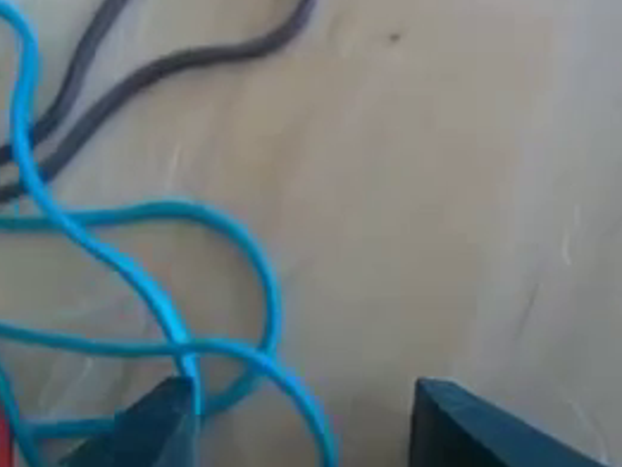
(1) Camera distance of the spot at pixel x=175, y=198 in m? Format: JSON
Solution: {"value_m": 0.120}
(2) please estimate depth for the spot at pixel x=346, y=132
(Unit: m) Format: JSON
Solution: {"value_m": 0.122}
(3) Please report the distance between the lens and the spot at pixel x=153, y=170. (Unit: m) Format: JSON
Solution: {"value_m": 0.122}
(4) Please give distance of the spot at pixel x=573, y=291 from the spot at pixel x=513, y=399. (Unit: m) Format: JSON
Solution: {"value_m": 0.018}
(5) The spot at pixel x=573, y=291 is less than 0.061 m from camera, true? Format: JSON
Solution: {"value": false}
